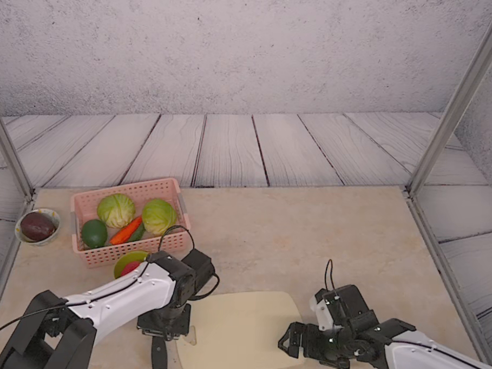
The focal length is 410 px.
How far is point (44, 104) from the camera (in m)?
1.059
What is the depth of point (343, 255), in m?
1.079
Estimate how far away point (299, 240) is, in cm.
111.6
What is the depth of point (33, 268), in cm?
106.0
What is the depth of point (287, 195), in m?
1.234
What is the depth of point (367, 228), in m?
1.143
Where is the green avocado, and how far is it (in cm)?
(93, 234), 107.0 cm
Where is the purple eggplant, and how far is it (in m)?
(35, 226), 1.068 m
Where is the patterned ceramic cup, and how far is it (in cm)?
(37, 226), 106.5 cm
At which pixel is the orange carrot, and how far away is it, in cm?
(127, 230), 111.1 cm
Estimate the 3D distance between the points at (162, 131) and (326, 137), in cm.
45.7
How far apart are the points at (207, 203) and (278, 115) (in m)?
0.321
